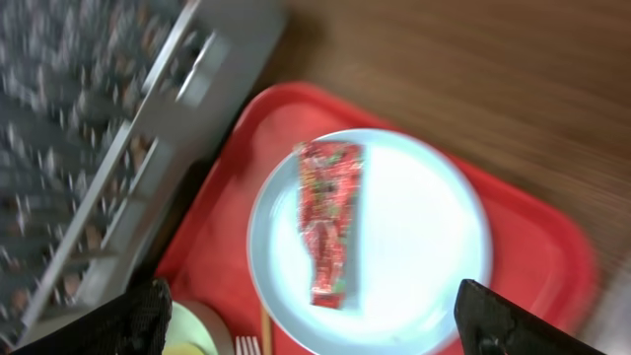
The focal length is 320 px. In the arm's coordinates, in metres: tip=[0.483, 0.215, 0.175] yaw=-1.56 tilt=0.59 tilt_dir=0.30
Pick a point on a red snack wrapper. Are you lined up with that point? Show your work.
Red snack wrapper: pixel (330, 222)
Spot straight below the gripper: (353, 246)
Offset right in the image ~ -0.018 m
Offset up in the image ~ 0.019 m
Image right, in the arm's axes = (cos(yaw), sin(yaw)) = (cos(-1.56), sin(-1.56)) = (0.011, -1.000)
Image up, in the arm's axes = (-sin(yaw), cos(yaw)) = (1.000, 0.011)
Move = offset right * image right + offset up * image up = -0.018 * (0.011, -1.000) + 0.019 * (1.000, 0.011) = (0.019, 0.018) m
Target = tip + move = (0.483, 0.215) + (0.019, 0.018) = (0.502, 0.233) m
Length of the move = sqrt(0.019**2 + 0.018**2) = 0.026 m
Lined up (within 0.02 m)? 0.026 >= 0.02, so no
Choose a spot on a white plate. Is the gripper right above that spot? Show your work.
White plate: pixel (414, 237)
Spot straight below the gripper: (353, 246)
Offset right in the image ~ 0.048 m
Offset up in the image ~ 0.008 m
Image right, in the arm's axes = (cos(yaw), sin(yaw)) = (cos(-1.56), sin(-1.56)) = (0.011, -1.000)
Image up, in the arm's axes = (-sin(yaw), cos(yaw)) = (1.000, 0.011)
Move = offset right * image right + offset up * image up = 0.048 * (0.011, -1.000) + 0.008 * (1.000, 0.011) = (0.009, -0.048) m
Target = tip + move = (0.483, 0.215) + (0.009, -0.048) = (0.492, 0.167) m
Length of the move = sqrt(0.009**2 + (-0.048)**2) = 0.049 m
Lined up (within 0.02 m)? 0.049 >= 0.02, so no
